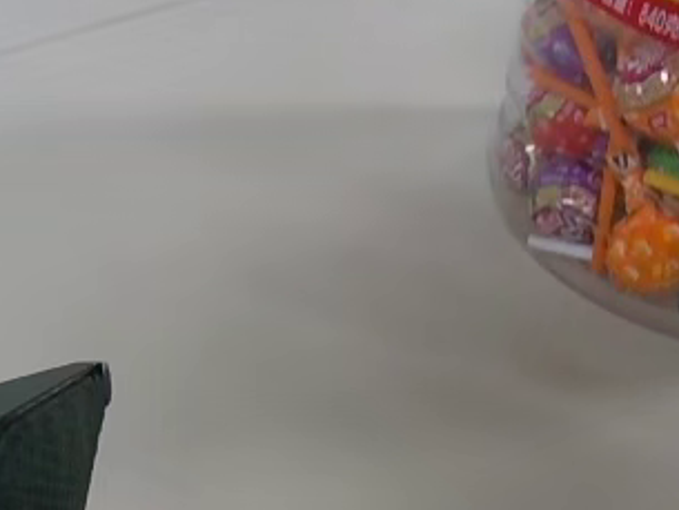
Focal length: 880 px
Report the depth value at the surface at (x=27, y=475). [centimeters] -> About 7.5 centimeters
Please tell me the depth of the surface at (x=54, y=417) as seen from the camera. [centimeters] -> About 8.3 centimeters
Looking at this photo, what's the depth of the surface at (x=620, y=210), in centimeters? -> About 22.4 centimeters
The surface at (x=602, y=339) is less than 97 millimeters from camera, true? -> No
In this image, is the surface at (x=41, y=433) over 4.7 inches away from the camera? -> No
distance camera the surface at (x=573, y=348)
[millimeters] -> About 237 millimeters
